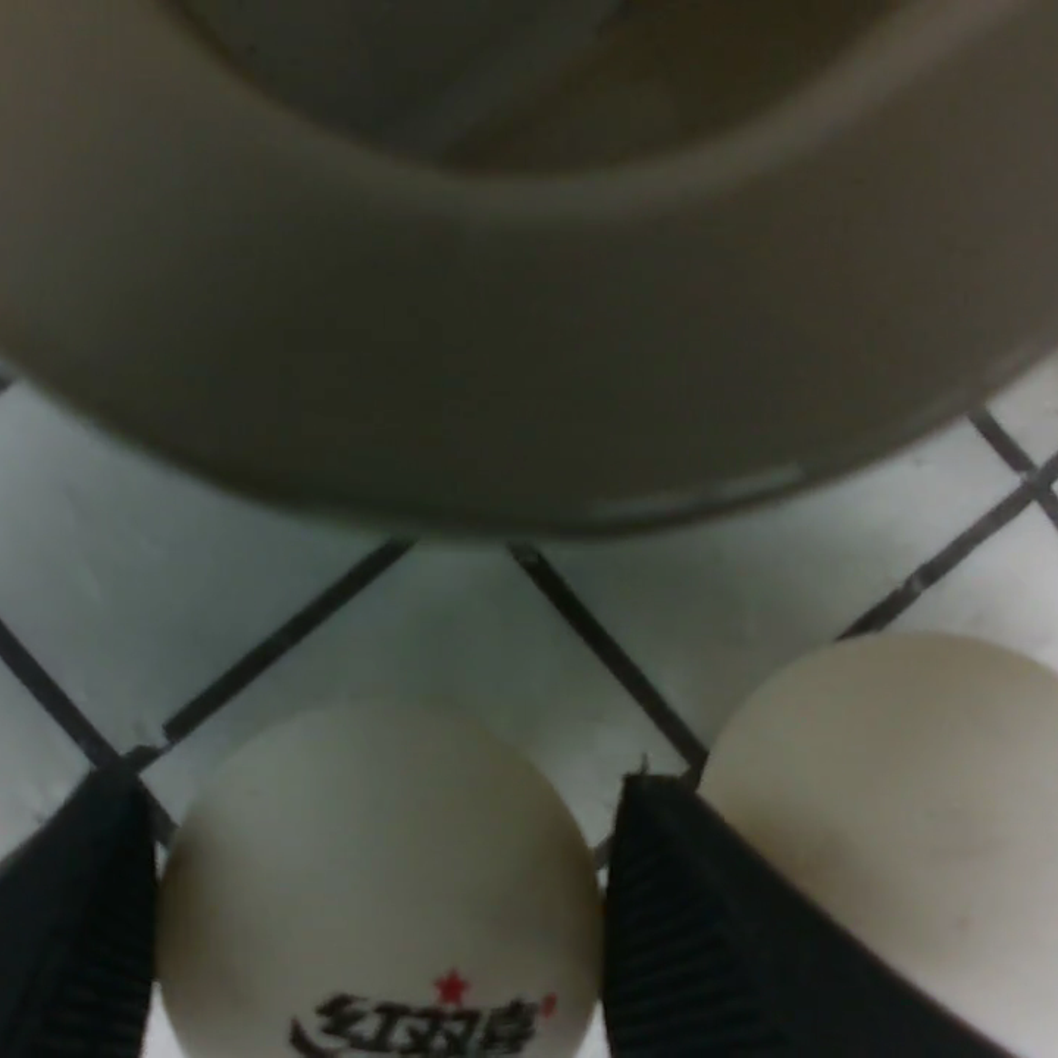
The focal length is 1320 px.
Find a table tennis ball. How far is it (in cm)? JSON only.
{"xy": [378, 891], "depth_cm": 10.2}
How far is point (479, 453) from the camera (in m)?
0.050
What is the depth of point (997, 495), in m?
0.143
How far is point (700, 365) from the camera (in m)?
0.050
